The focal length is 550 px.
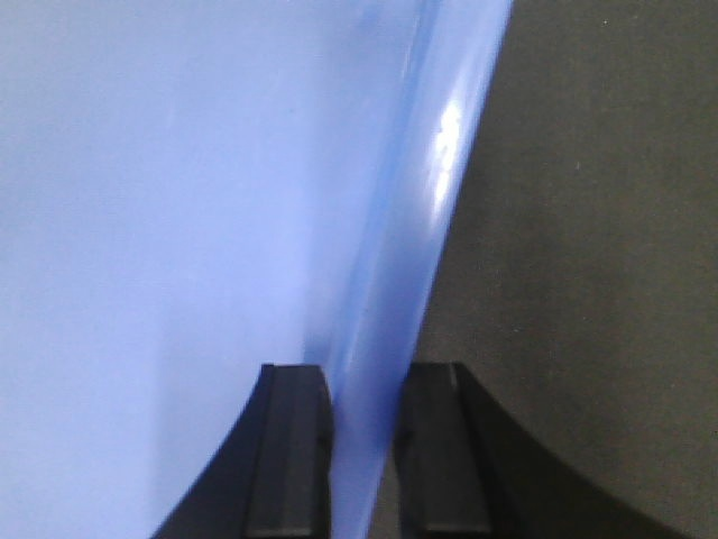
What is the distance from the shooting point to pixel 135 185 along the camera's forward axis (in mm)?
180

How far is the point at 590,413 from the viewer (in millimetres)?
351

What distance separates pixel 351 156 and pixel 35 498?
0.148m

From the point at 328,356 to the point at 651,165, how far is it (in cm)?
32.6

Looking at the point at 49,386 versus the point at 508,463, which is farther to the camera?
the point at 49,386

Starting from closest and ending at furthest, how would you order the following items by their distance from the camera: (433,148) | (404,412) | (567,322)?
(404,412), (433,148), (567,322)

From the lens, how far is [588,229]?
0.388 metres

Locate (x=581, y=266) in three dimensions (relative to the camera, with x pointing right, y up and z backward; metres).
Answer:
(0.153, -0.011, -0.382)

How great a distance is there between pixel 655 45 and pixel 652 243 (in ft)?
0.524

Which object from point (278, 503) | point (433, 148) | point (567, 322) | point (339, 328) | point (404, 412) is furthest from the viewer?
point (567, 322)

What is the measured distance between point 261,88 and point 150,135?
3.9 centimetres

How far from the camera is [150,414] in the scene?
17.7 cm

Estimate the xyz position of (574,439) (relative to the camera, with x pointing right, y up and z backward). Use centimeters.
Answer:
(12.9, -11.2, -33.3)

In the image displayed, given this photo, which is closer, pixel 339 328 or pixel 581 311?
pixel 339 328

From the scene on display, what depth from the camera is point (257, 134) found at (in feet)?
0.588

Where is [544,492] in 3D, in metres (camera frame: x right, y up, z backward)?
(0.023, -0.030, -0.070)

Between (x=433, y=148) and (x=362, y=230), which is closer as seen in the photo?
(x=433, y=148)

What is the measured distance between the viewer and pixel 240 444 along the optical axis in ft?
0.284

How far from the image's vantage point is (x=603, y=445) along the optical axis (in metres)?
0.329

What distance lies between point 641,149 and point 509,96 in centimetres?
10.1

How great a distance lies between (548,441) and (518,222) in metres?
0.147

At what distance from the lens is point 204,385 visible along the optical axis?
17.8cm

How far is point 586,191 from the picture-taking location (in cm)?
39.6
